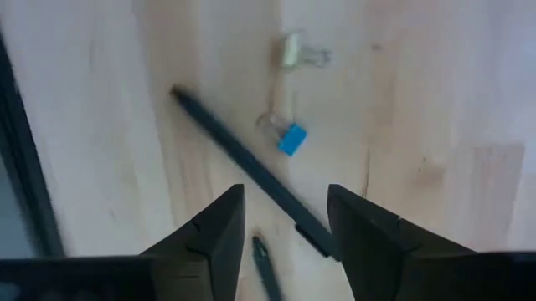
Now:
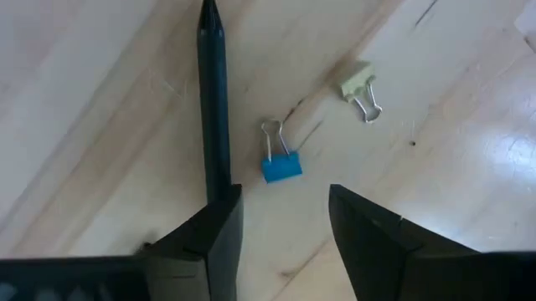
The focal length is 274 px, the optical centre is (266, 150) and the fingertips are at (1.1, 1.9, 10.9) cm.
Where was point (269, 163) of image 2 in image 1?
[283, 143]
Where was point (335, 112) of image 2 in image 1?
[298, 77]
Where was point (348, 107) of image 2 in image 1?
[304, 67]
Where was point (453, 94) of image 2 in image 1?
out of view
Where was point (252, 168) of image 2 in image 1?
[276, 152]
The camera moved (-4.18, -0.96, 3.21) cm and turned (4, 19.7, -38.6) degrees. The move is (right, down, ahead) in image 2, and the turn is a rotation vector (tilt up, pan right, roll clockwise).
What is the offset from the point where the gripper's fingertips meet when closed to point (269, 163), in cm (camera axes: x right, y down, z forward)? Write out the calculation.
Same point in image 1: (283, 143)
Lens distortion: small
Corrected for the turn = (283, 143) rotated by (-4, -19.7, 38.6) degrees = (188, 142)
Disparity in x = 188 - 269 = -81 px
Pixels from centre = 188 - 266 = -78 px
Depth = (focal length * move right - pixels from centre * move ahead) / disparity = (274 * (-4.18) - (-78) * 3.21) / (-81) = (-1145.32 - (-250.38)) / (-81) = -894.94 / (-81) = 11.0 cm
Right of the camera = (x - centre x) * depth / focal length = (269 - 266) * 11.0 / 274 = 0.1 cm
Down from the camera = (y - centre y) * depth / focal length = (163 - 150) * 11.0 / 274 = 0.5 cm
Offset = (right, down, depth) - fingertips = (0.1, 0.5, 11.0) - (1.1, 1.9, 10.9) = (-1.0, -1.4, 0.1) cm
Between the fingers? maybe
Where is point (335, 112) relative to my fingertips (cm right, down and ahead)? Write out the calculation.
Same point in image 1: (298, 77)
Lens distortion: small
Corrected for the turn = (298, 77) rotated by (-4, -19.7, 38.6) degrees = (242, 101)
Disparity in x = 242 - 335 = -93 px
Pixels from centre = 242 - 266 = -24 px
Depth = (focal length * move right - pixels from centre * move ahead) / disparity = (274 * (-4.18) - (-24) * 3.21) / (-93) = (-1145.32 - (-77.04)) / (-93) = -1068.28 / (-93) = 11.5 cm
Right of the camera = (x - centre x) * depth / focal length = (335 - 266) * 11.5 / 274 = 2.9 cm
Down from the camera = (y - centre y) * depth / focal length = (112 - 150) * 11.5 / 274 = -1.6 cm
Offset = (right, down, depth) - fingertips = (2.9, -1.6, 11.5) - (1.1, 1.9, 10.9) = (1.8, -3.5, 0.6) cm
Between the fingers? no
